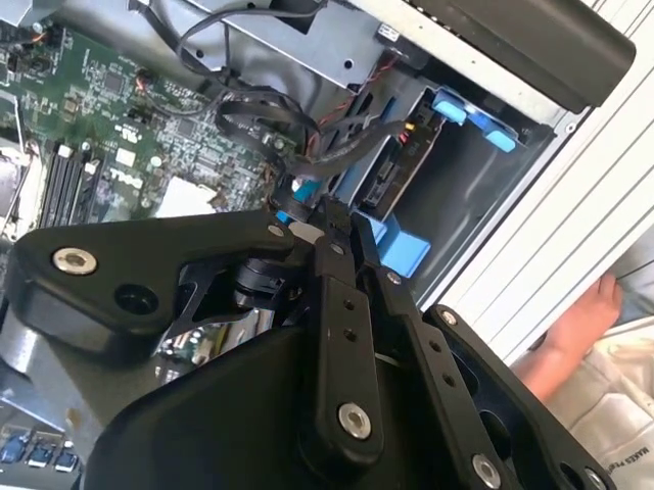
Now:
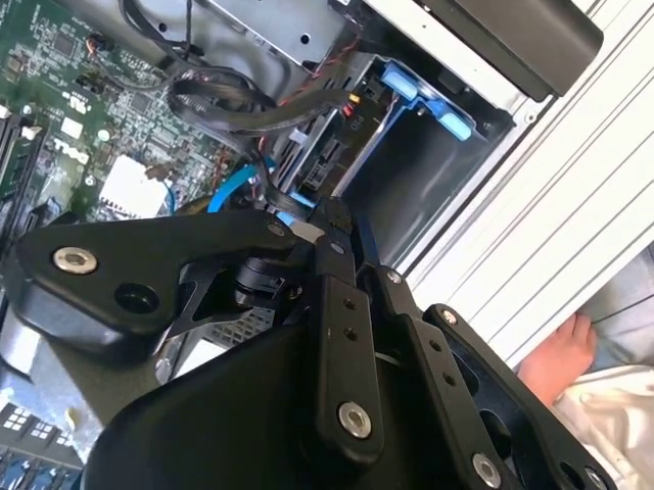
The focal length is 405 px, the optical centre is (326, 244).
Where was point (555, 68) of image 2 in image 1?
[592, 84]
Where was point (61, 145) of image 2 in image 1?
[117, 174]
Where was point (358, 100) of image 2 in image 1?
[413, 128]
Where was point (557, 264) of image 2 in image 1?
[584, 232]
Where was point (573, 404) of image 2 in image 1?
[602, 357]
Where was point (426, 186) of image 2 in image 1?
[469, 187]
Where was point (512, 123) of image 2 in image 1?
[553, 134]
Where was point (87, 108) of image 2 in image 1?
[138, 138]
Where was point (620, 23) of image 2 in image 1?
out of view
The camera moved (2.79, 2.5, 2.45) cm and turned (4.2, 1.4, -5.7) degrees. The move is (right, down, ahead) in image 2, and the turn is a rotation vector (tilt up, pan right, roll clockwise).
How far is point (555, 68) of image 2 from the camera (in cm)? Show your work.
In image 1: (592, 84)
Lens distortion: small
With the camera's turn undone = (592, 84) rotated by (-4.2, -1.4, 5.7) degrees = (585, 145)
Shift in y = 145 - 68 = 77 px
Pixels from centre = 145 - 244 = -99 px
Depth = (focal length * move down - pixels from centre * move ahead) / shift = (405 * 2.5 - (-99) * 2.45) / 77 = (1012.5 - (-242.55)) / 77 = 1255.05 / 77 = 16.3 cm
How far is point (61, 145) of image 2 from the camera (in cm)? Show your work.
In image 1: (117, 174)
Lens distortion: small
With the camera's turn undone = (117, 174) rotated by (-4.2, -1.4, 5.7) degrees = (113, 183)
Shift in x = 113 - 61 = 52 px
Pixels from centre = 113 - 326 = -213 px
Depth = (focal length * move right - pixels from centre * move ahead) / shift = (405 * 2.79 - (-213) * 2.45) / 52 = (1129.95 - (-521.85)) / 52 = 1651.8 / 52 = 31.8 cm
